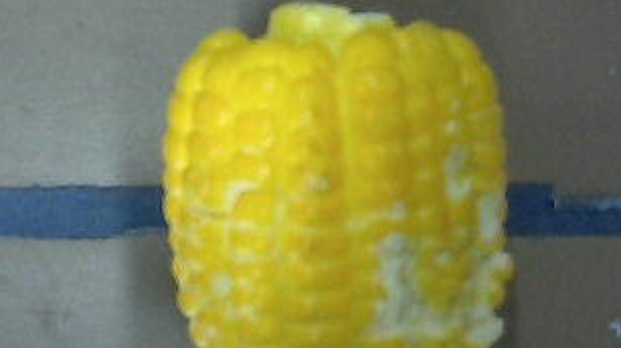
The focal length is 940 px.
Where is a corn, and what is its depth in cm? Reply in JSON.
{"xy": [338, 201], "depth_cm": 12.2}
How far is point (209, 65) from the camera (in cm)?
13.4
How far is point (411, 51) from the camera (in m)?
0.129
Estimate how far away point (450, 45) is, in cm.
13.3
